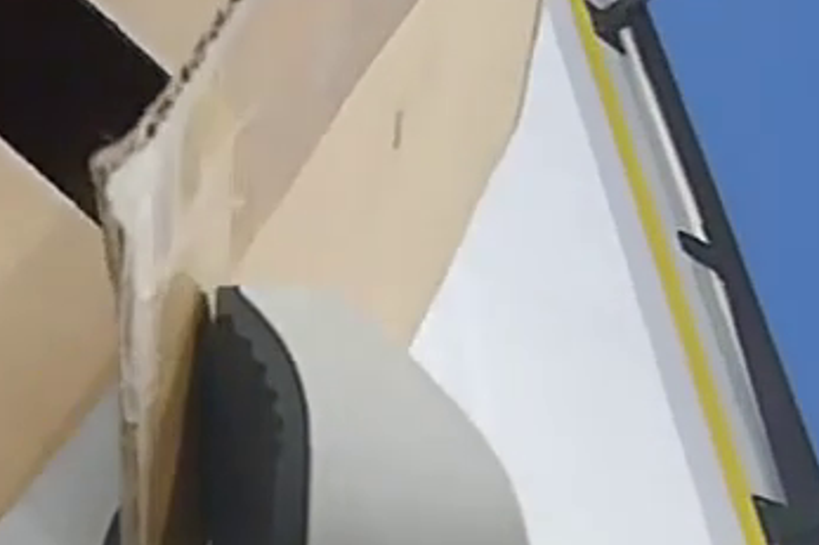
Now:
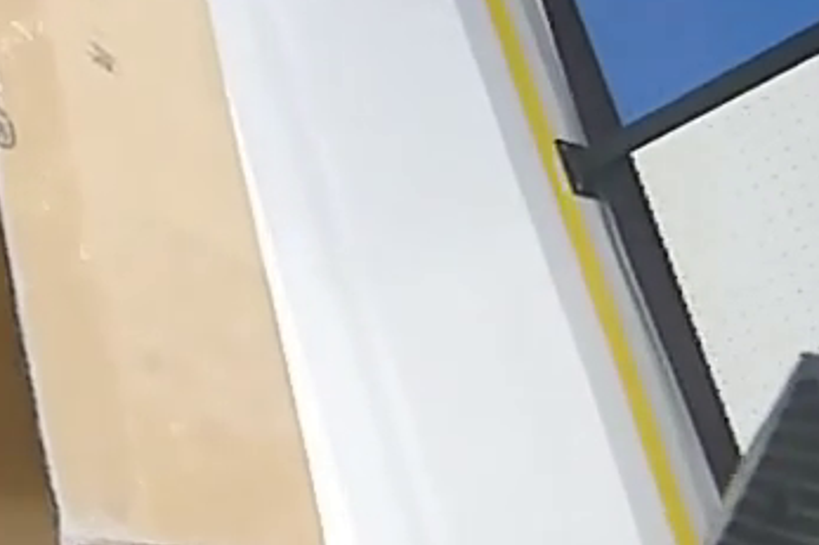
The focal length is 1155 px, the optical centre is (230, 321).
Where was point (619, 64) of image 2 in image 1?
out of view
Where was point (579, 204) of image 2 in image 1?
out of view
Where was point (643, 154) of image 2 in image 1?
out of view
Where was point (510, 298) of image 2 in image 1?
out of view
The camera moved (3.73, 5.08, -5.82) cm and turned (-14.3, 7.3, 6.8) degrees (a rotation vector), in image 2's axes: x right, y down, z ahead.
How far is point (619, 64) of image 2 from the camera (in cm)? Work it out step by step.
Match in image 1: out of view, so can't triangulate
Depth by eye ≈ 252.9 cm
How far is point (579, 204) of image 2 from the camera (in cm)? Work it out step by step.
Match in image 1: out of view, so can't triangulate
Depth by eye ≈ 248.5 cm
